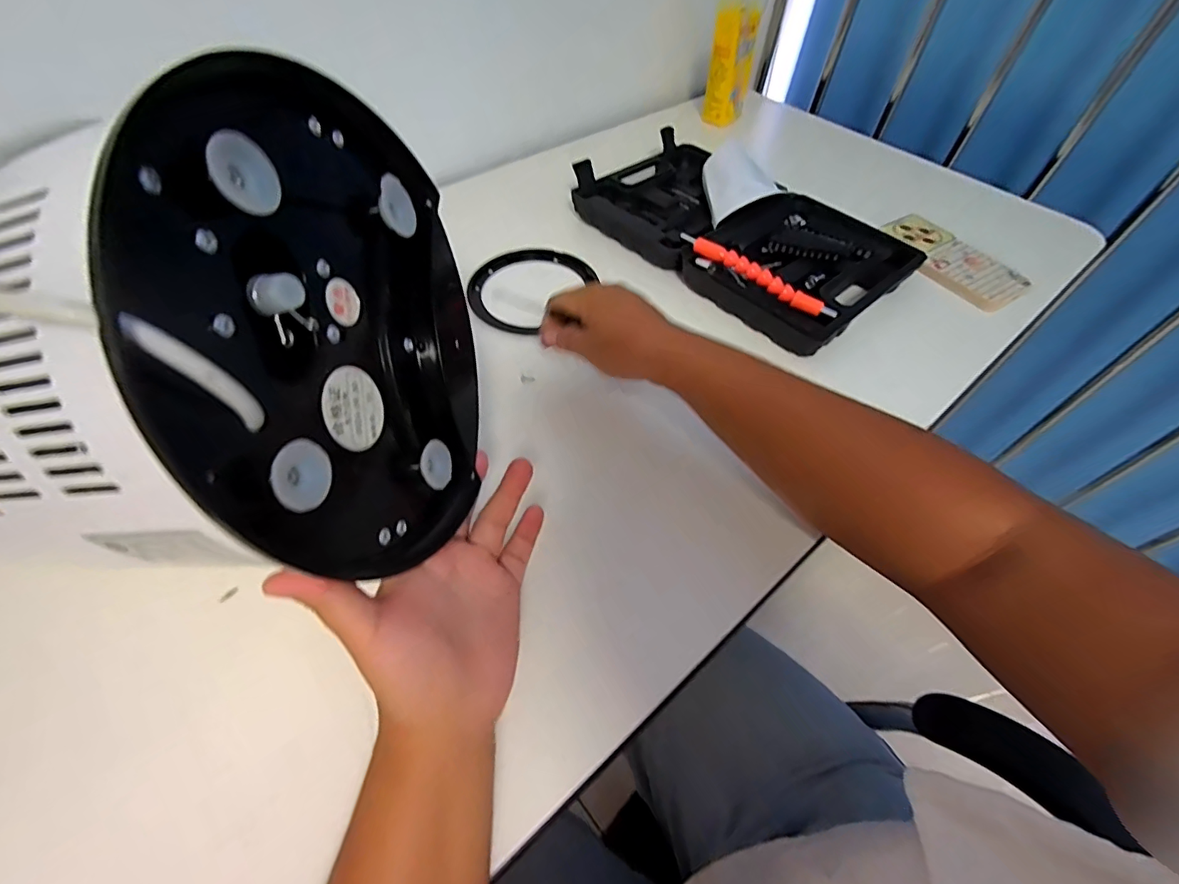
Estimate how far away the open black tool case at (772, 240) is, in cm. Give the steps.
Opposite edges: (584, 159), (859, 314)
Real size ≈ 34.9 cm
Size in pixels = √((859 - 584)² + (314 - 159)²) = 316 px
Focal length ≈ 500 px
Depth = focal length · real size / size in pixels = 500 · 34.9 / 316 = 55.2 cm
